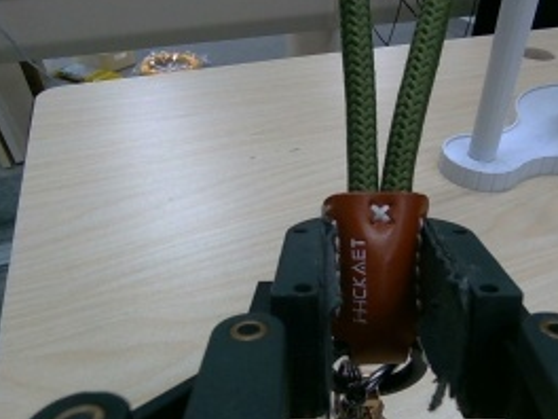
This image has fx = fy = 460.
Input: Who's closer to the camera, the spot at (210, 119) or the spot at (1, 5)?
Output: The spot at (210, 119) is closer.
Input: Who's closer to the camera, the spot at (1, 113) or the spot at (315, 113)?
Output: The spot at (315, 113) is closer.
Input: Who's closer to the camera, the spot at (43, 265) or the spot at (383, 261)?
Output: The spot at (383, 261) is closer.
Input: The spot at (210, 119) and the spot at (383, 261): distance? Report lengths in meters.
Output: approx 0.339 metres
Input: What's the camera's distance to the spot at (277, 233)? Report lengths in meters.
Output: The depth is 0.276 metres.
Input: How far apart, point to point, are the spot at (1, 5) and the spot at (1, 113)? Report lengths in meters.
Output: Somewhere around 0.333 metres.
